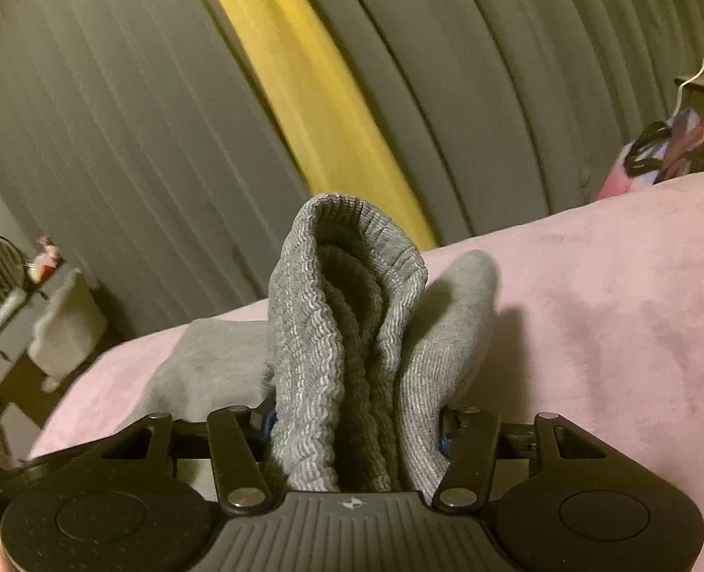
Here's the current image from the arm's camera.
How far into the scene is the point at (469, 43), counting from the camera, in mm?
846 mm.
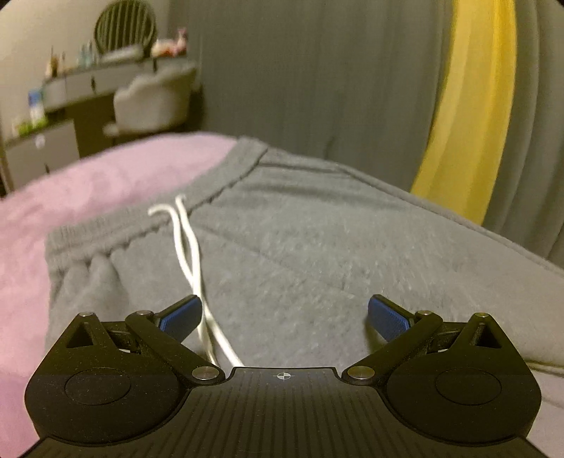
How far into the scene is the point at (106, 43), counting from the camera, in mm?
1453 mm.
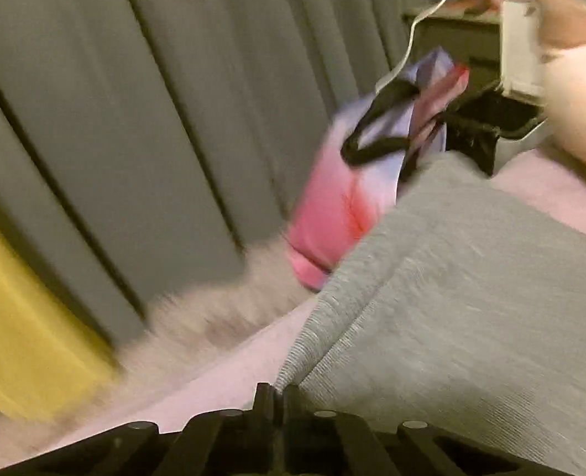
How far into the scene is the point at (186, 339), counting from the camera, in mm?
928 mm.
